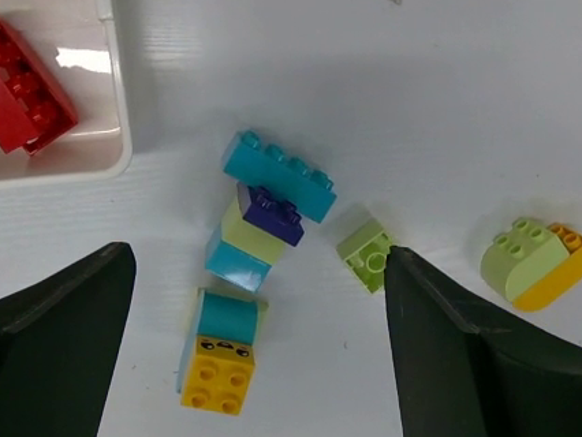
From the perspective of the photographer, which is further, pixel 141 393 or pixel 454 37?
pixel 141 393

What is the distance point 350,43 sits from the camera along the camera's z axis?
12.10 inches

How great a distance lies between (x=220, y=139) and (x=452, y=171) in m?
0.147

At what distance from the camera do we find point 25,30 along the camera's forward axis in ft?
0.907

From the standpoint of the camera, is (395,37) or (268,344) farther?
(268,344)

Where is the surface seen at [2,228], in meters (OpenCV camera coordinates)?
(-0.171, 0.006, 0.310)

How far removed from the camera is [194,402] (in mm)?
277

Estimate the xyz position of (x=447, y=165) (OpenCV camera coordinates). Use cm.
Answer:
(9.8, -3.3, 34.0)

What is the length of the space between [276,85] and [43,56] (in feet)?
0.425

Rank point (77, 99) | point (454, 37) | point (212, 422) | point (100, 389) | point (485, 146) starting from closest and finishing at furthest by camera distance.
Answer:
point (100, 389) < point (77, 99) < point (454, 37) < point (485, 146) < point (212, 422)

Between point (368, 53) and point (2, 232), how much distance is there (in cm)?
24.0

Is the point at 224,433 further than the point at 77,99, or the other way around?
the point at 224,433

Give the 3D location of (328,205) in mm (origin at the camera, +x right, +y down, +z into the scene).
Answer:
(21, -7, 303)

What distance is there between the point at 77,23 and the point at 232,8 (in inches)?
3.33

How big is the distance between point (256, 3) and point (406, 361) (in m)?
0.233

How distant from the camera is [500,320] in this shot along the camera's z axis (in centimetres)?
9.3

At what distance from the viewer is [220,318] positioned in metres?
0.292

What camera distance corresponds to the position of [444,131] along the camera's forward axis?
1.092 feet

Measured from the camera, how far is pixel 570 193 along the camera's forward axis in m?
0.359

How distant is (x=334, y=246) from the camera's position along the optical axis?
0.346 meters

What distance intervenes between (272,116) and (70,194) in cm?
12.7

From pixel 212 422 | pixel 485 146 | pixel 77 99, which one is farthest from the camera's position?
pixel 212 422

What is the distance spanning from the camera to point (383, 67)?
0.315 metres
